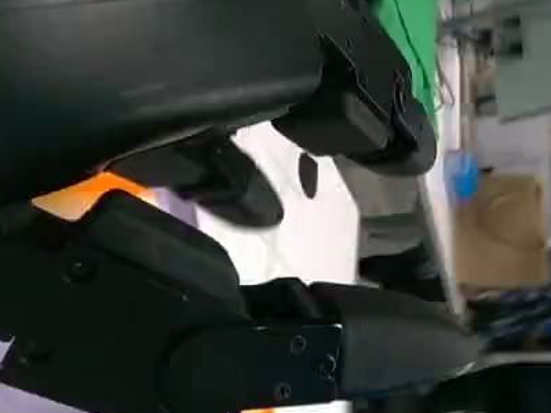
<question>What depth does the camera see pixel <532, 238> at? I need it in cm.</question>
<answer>Its depth is about 127.5 cm.</answer>
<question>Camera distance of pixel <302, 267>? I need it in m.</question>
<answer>Close to 0.607 m.</answer>
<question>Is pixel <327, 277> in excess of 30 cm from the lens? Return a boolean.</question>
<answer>true</answer>
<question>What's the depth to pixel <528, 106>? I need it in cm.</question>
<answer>About 122.6 cm.</answer>
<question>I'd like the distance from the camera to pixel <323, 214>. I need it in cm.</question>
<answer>It's 69.0 cm away.</answer>
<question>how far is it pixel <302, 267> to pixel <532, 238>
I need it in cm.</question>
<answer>About 89.7 cm, straight-line.</answer>
